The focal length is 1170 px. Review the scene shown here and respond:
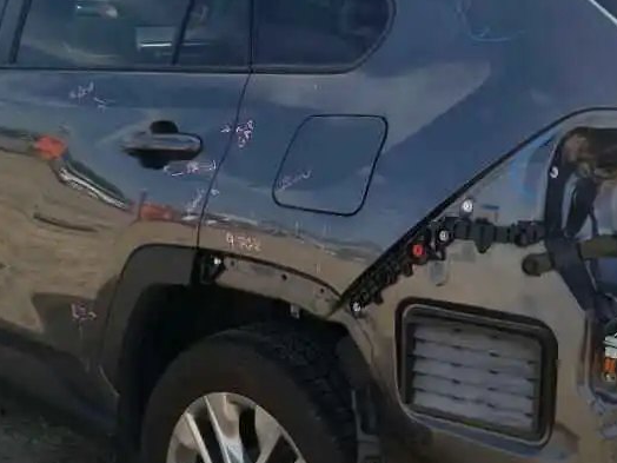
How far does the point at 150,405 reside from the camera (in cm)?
301

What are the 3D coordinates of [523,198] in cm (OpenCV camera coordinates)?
(40, -6, 216)

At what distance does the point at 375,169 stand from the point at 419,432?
1.81 feet

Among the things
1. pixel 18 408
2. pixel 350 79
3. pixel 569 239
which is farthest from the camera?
pixel 18 408

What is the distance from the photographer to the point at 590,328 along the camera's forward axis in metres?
2.09

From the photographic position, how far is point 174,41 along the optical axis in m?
3.09

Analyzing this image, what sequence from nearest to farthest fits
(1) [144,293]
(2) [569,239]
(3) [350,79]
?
(2) [569,239], (3) [350,79], (1) [144,293]

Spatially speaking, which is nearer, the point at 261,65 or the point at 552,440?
the point at 552,440

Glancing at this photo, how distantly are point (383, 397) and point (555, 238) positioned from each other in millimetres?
549

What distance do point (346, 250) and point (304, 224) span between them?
140mm

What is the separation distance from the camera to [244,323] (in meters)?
2.96

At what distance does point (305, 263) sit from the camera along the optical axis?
254 centimetres

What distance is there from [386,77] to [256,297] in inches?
26.7

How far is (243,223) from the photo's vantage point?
2685 mm

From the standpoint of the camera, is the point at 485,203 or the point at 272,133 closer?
the point at 485,203

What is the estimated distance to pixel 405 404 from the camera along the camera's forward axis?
2.39 meters

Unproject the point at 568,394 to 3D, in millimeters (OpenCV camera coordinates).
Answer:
(482, 302, 2129)

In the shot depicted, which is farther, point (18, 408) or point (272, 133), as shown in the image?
point (18, 408)

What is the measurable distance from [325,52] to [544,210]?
77 cm

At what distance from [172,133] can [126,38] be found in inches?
18.2

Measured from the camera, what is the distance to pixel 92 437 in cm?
346

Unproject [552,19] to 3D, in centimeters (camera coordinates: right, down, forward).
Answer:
(47, -41, 224)

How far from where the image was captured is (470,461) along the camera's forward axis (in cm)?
232
